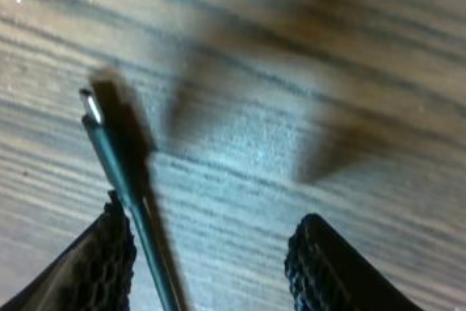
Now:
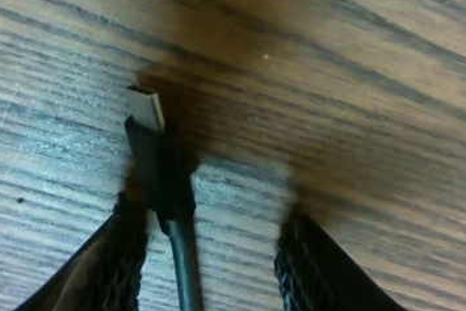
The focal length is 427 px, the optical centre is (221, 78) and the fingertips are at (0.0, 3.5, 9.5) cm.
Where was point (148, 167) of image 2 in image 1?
[105, 153]
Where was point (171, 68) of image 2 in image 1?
[113, 74]
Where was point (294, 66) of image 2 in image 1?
[208, 72]
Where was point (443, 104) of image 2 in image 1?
[343, 104]
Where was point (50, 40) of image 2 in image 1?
[26, 54]
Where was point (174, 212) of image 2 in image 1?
[133, 188]
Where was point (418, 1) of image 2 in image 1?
[301, 17]
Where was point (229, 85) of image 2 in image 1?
[159, 88]
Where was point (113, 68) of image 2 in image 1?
[72, 75]
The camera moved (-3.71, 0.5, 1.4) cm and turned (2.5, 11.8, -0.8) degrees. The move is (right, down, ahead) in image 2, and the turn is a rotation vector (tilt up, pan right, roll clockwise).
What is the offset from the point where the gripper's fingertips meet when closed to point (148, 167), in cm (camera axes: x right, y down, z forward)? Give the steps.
Same point in image 1: (105, 153)
Lens distortion: small
Corrected for the turn = (105, 153) rotated by (-2.5, -11.8, 0.8) degrees = (1, 177)
Disparity in x = 1 - 148 = -147 px
Pixels from centre = 1 - 221 = -220 px
Depth = (focal length * move right - pixels from centre * move ahead) / disparity = (427 * (-3.71) - (-220) * 1.4) / (-147) = (-1584.17 - (-308)) / (-147) = -1276.17 / (-147) = 8.7 cm
Right of the camera = (x - centre x) * depth / focal length = (148 - 221) * 8.7 / 427 = -1.5 cm
Down from the camera = (y - centre y) * depth / focal length = (167 - 78) * 8.7 / 427 = 1.8 cm
From the fingertips = (right, down, depth) - fingertips = (-1.5, 1.8, 8.7) - (0.0, 3.5, 9.5) = (-1.5, -1.7, -0.8) cm
Between the fingers? no
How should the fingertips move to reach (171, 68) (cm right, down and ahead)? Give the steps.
Same point in image 1: (113, 74)
Lens distortion: small
Corrected for the turn = (113, 74) rotated by (-2.5, -11.8, 0.8) degrees = (13, 91)
Disparity in x = 13 - 171 = -158 px
Pixels from centre = 13 - 221 = -208 px
Depth = (focal length * move right - pixels from centre * move ahead) / disparity = (427 * (-3.71) - (-208) * 1.4) / (-158) = (-1584.17 - (-291.2)) / (-158) = -1292.97 / (-158) = 8.2 cm
Right of the camera = (x - centre x) * depth / focal length = (171 - 221) * 8.2 / 427 = -1.0 cm
Down from the camera = (y - centre y) * depth / focal length = (68 - 78) * 8.2 / 427 = -0.2 cm
From the fingertips = (right, down, depth) - fingertips = (-1.0, -0.2, 8.2) - (0.0, 3.5, 9.5) = (-1.0, -3.7, -1.3) cm
Between the fingers? no
